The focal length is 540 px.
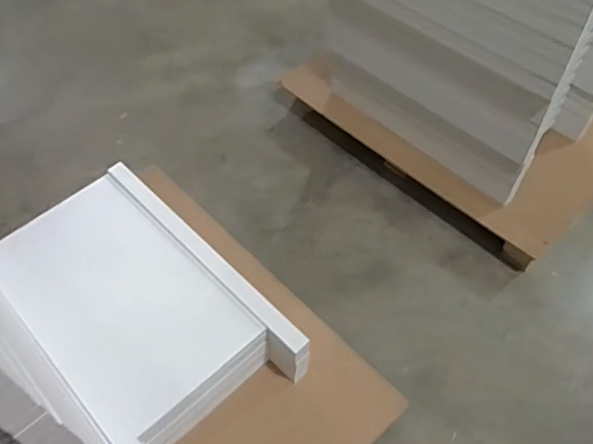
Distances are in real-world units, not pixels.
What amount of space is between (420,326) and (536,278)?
0.47 m

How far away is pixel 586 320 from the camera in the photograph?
164.7 cm

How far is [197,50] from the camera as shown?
235.8 centimetres

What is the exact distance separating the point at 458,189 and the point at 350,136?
458 millimetres

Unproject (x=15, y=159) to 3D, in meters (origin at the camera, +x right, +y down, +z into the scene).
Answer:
(-1.013, -0.224, 1.926)

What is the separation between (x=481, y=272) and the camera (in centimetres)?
167.4

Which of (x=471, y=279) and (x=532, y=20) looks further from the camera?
(x=471, y=279)

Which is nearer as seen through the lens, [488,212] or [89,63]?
[488,212]

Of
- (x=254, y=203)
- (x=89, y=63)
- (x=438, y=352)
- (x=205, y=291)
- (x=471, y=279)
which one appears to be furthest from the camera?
(x=89, y=63)

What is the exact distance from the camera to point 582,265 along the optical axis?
66.92 inches

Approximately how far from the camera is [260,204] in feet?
6.18

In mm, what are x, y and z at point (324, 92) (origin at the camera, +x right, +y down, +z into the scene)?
(99, -472, 2024)

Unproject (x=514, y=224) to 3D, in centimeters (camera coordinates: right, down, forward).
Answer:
(66.6, 1.0, 169.7)

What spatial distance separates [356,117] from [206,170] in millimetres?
574

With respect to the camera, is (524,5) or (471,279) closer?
(524,5)

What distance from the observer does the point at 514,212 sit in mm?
1703

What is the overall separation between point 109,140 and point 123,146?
0.07 metres

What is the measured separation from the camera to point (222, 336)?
1255 millimetres

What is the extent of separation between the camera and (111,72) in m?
2.21

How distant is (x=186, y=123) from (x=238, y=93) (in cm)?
26.2

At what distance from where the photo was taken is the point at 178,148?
6.649ft

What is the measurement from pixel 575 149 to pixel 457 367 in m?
0.83

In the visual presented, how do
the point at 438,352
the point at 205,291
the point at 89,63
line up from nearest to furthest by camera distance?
the point at 205,291 → the point at 438,352 → the point at 89,63
